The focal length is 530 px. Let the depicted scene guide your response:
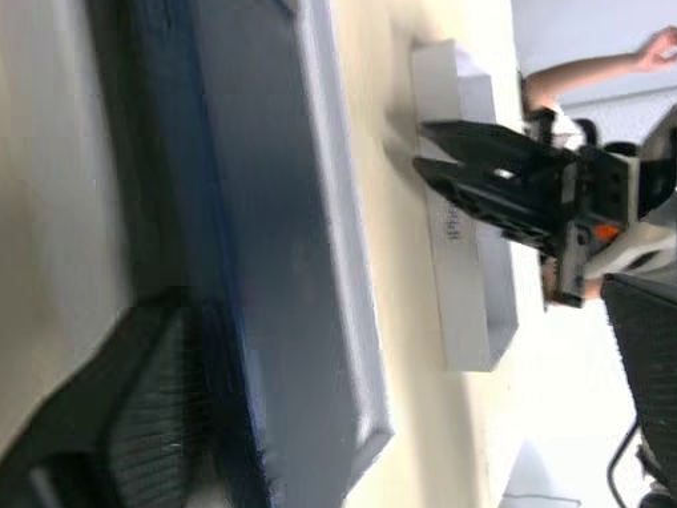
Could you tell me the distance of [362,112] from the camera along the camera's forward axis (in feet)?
0.795

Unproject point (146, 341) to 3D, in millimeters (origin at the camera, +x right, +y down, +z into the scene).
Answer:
(-25, 12, 72)

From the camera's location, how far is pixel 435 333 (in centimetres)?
30.3

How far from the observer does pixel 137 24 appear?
0.085m

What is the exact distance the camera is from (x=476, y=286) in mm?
307

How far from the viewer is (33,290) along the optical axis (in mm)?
98

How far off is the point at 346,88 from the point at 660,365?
0.597 feet

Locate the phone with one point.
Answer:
(253, 255)

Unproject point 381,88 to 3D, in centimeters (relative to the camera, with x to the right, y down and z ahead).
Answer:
(2.2, -8.4, 26.4)

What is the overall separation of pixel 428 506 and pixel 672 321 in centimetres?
23.4

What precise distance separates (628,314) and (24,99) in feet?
0.379

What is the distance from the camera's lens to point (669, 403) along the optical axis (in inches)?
2.98

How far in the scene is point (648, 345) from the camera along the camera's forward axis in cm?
8.2

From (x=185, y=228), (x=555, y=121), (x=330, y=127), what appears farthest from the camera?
(x=555, y=121)

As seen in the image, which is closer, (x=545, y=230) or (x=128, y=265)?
(x=128, y=265)

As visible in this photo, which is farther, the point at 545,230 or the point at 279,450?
the point at 545,230

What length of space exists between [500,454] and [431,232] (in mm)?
220

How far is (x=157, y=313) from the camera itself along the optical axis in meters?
0.076
